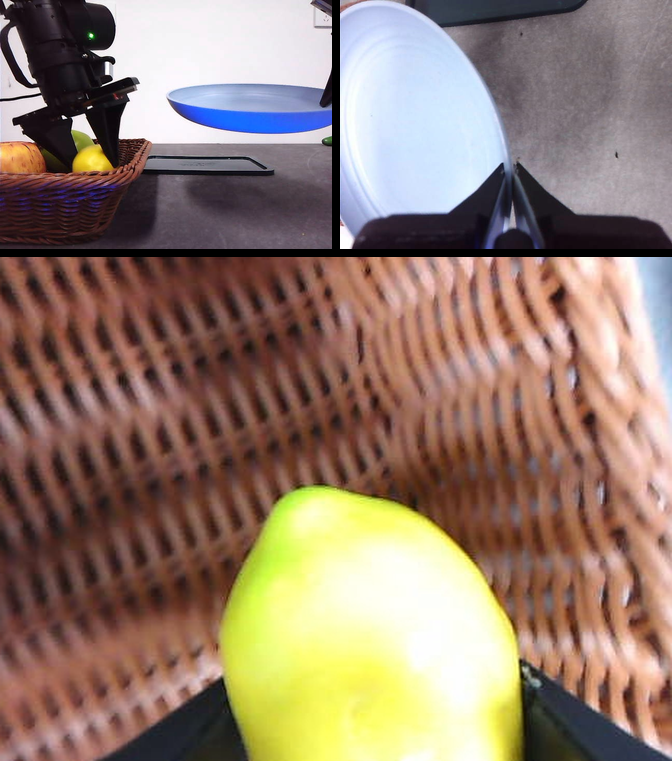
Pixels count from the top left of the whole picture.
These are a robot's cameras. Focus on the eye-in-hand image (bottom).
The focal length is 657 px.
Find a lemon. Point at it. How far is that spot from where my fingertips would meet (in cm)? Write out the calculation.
Where the fingertips would meet: pixel (381, 684), depth ≈ 13.3 cm
Lemon: pixel (372, 687), depth ≈ 10.1 cm
Ahead = object depth − fingertip depth = 10.1 − 13.3 = -3.2 cm
Right of the fingertips ≈ -0.1 cm
Down from the fingertips ≈ -0.6 cm
Total distance = √(ahead² + right² + down²) = √((-3.2)² + (-0.1)² + (-0.6)²) = 3.3 cm
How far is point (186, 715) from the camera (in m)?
0.11
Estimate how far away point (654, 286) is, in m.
0.18
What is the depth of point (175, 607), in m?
0.15
